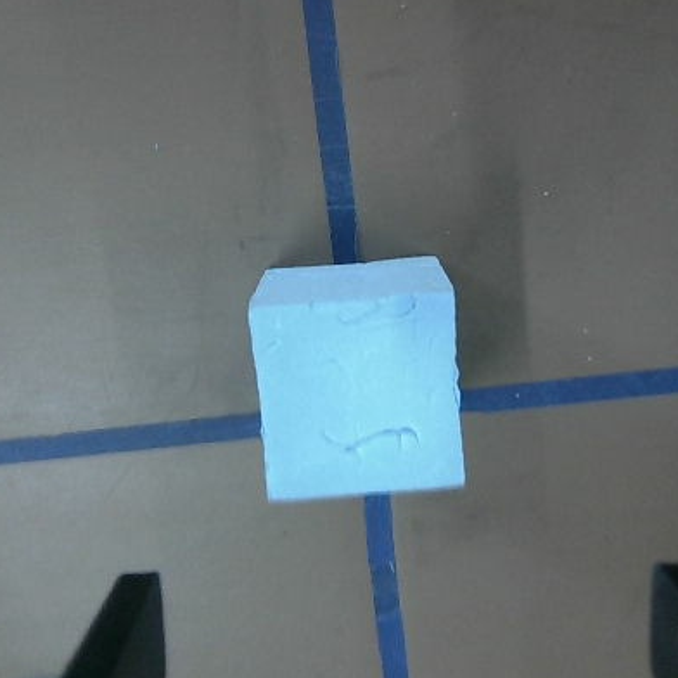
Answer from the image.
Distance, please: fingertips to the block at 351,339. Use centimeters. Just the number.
8.4
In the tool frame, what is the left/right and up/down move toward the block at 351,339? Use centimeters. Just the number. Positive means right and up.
-1.0, 3.9
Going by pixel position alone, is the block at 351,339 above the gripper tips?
yes
